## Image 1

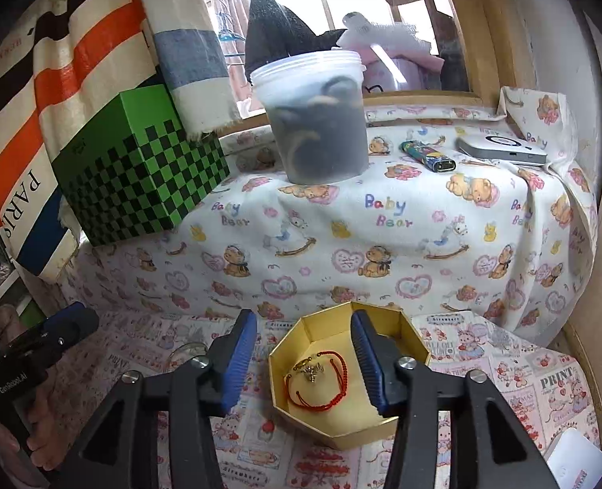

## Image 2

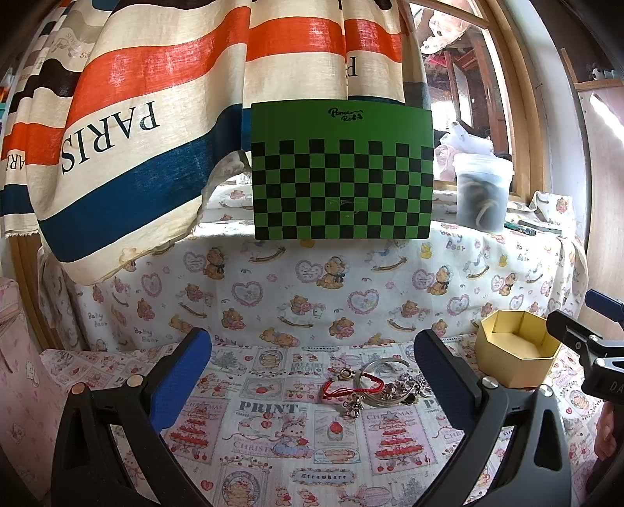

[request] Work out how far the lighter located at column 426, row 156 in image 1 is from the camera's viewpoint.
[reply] 180mm.
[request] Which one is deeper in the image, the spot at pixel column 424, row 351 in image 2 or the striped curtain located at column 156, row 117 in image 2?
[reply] The striped curtain located at column 156, row 117 in image 2.
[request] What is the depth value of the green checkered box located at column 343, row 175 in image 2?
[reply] 202mm.
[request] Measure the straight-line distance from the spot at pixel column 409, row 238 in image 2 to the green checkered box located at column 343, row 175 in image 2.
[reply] 89mm.
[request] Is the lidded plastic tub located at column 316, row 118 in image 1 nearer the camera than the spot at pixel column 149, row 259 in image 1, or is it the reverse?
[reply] The lidded plastic tub located at column 316, row 118 in image 1.
